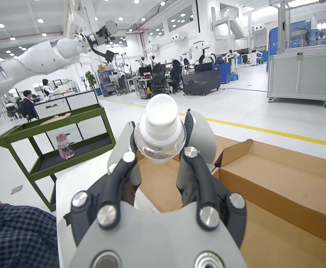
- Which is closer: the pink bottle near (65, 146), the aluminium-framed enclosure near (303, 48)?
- the pink bottle
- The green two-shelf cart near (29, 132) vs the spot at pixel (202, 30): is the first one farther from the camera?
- no
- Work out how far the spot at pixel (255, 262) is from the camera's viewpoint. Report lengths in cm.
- about 25.8 centimetres
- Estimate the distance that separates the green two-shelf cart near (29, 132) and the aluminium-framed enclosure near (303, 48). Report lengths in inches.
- about 126.1 inches
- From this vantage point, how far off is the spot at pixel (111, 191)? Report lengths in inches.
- about 2.8 inches
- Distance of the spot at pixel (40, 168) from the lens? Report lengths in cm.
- about 104.8 centimetres
